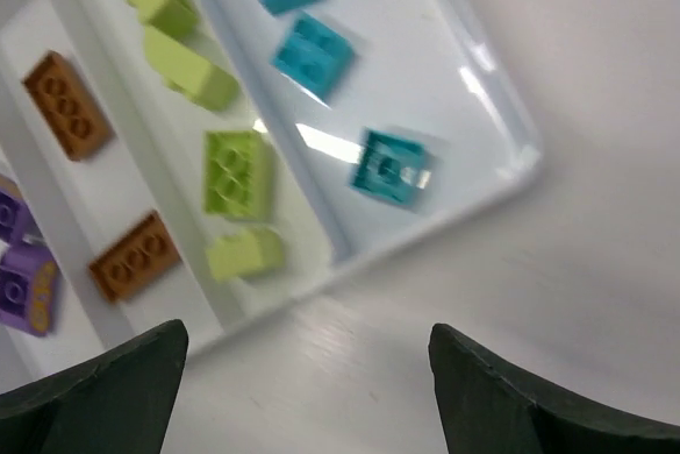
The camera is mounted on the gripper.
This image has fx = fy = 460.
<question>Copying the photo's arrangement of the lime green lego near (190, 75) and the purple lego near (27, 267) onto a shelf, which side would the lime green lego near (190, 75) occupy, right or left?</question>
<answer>Right</answer>
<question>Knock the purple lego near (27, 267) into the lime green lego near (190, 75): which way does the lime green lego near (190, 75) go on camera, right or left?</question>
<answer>Right</answer>
